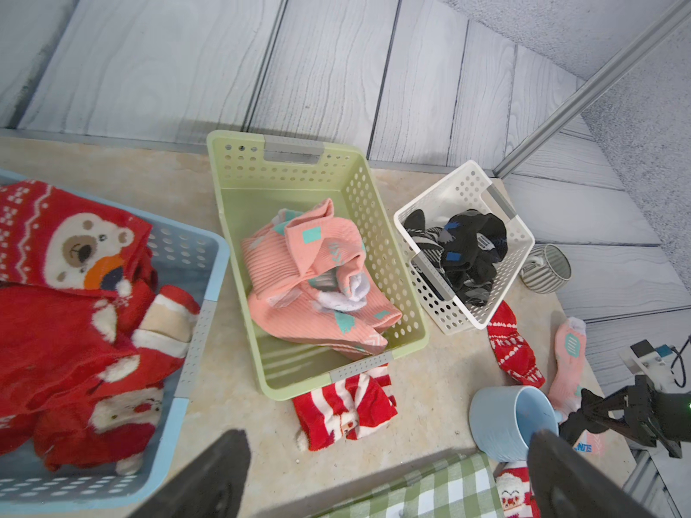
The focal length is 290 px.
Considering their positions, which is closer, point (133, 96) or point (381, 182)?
point (133, 96)

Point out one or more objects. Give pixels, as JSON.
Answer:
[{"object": "blue basket", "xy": [208, 273]}]

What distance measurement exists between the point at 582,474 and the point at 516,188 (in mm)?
854

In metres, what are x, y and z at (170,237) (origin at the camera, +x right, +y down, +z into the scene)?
(-0.171, -0.019, 0.314)

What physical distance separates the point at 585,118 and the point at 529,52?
0.874 ft

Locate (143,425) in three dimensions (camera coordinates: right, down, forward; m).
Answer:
(-0.181, 0.142, 0.279)

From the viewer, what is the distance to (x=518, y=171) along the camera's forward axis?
29.88 inches

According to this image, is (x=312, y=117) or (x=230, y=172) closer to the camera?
(x=230, y=172)

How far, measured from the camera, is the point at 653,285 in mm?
539

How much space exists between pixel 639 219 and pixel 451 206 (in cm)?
39.8

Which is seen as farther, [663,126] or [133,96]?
[663,126]

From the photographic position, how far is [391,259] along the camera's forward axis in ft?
1.328

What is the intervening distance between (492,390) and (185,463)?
0.403 metres

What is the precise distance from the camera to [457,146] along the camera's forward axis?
0.650 metres

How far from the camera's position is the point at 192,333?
29.9 cm

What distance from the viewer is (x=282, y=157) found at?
413 mm

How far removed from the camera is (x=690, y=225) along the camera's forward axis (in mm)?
487

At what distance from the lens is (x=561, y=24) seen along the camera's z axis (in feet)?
1.498
